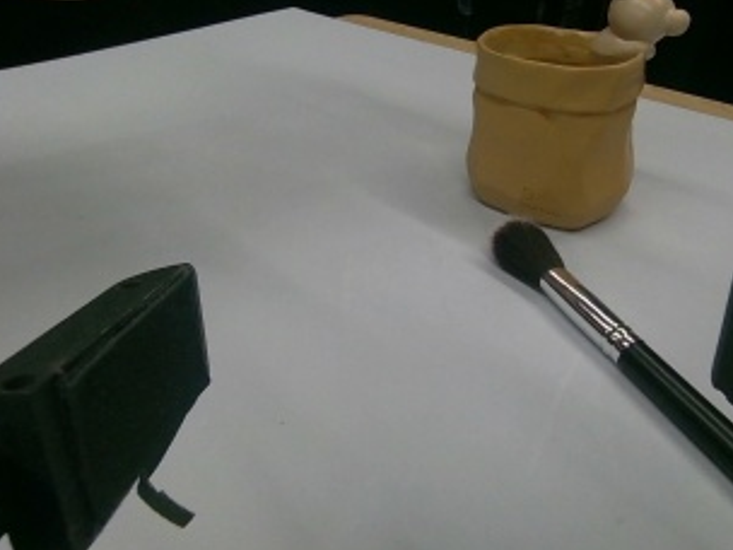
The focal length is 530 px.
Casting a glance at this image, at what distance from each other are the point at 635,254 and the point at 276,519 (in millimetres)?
189

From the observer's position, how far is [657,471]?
150 millimetres

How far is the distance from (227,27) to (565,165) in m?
0.455

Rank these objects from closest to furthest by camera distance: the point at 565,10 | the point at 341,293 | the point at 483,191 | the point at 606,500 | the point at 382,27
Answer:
the point at 606,500
the point at 341,293
the point at 483,191
the point at 382,27
the point at 565,10

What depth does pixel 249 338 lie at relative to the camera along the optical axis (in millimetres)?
206

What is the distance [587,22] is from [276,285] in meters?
1.986

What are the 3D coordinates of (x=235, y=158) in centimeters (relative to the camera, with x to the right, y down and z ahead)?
(-7.9, -7.2, 32.8)

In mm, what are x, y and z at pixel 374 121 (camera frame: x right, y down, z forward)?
(7, -106, 364)

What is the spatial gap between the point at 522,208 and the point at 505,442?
0.127 meters

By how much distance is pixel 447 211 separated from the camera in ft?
0.885

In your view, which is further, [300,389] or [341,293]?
[341,293]

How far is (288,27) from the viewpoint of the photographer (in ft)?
1.834

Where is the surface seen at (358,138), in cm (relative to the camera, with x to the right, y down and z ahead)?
(-0.5, -8.9, 34.4)

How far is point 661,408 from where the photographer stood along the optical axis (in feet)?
0.533

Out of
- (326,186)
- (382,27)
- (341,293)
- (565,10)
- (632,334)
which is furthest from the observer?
(565,10)

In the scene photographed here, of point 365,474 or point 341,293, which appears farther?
point 341,293

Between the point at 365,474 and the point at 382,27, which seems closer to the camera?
the point at 365,474

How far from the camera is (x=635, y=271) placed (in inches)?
8.81

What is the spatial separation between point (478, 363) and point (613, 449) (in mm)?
53

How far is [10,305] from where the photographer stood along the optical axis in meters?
0.229

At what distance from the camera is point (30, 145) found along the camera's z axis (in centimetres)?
35.0

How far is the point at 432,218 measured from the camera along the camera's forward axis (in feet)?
0.869

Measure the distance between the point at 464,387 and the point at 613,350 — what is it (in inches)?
2.15
